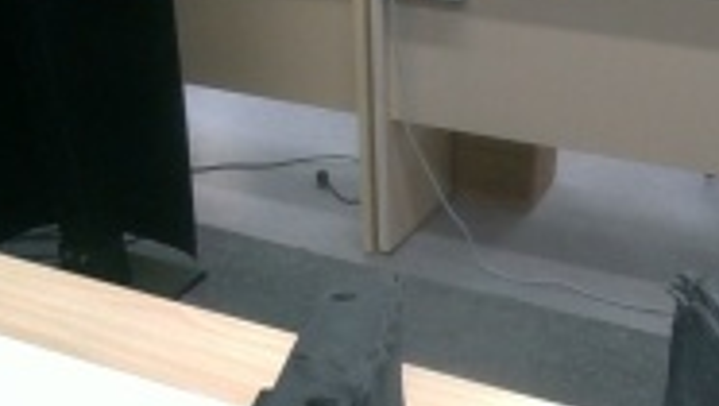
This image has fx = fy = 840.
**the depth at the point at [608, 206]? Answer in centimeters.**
roughly 213.9 centimeters

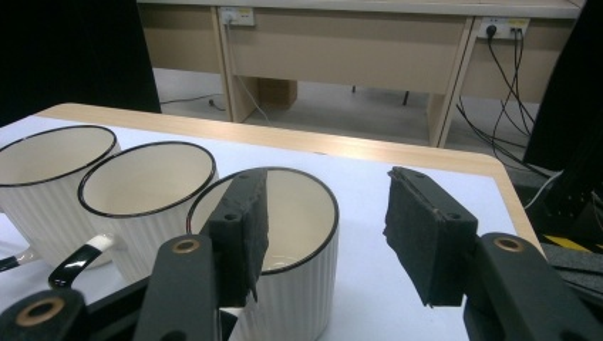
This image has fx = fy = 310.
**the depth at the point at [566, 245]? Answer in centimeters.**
roughly 113.0 centimeters

